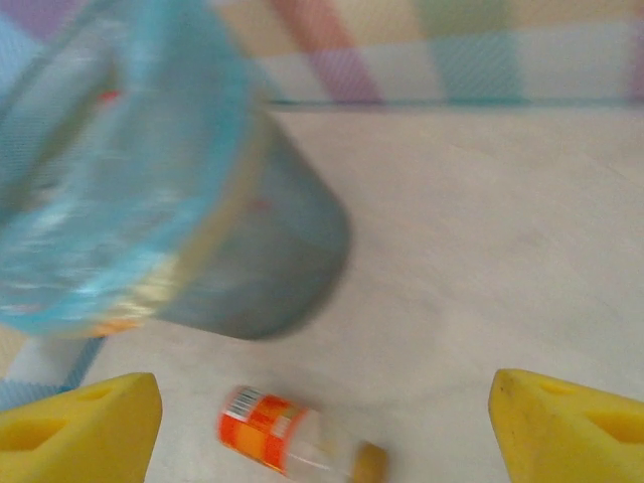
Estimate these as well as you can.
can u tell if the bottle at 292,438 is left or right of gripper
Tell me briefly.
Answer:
In this image, the bottle at 292,438 sits on the gripper's left.
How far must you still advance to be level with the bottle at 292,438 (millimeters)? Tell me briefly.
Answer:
Along the tool axis, the bottle at 292,438 sits beyond the tool tip by 154 millimeters.
